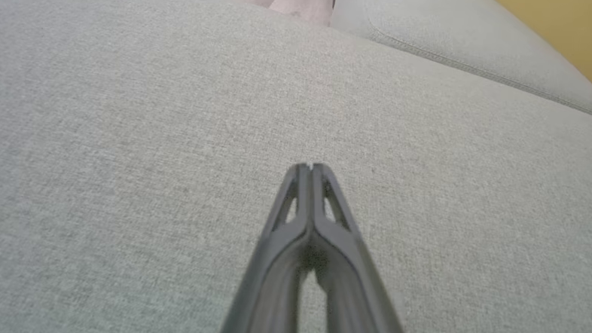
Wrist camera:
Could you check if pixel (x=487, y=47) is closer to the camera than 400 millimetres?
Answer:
No
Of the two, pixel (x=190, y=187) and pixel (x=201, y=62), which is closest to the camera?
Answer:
Pixel (x=190, y=187)
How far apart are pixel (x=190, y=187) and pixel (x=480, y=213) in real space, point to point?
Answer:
Around 171 millimetres
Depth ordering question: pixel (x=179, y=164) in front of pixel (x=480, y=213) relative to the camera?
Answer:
Yes
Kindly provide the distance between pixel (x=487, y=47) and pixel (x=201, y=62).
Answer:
Around 594 millimetres
